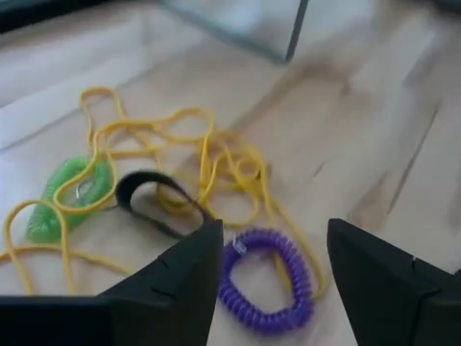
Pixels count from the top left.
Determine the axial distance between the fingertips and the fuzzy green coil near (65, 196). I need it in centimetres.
5.9 cm.
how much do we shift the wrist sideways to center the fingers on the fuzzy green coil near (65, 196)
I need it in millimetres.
111 mm to the left.
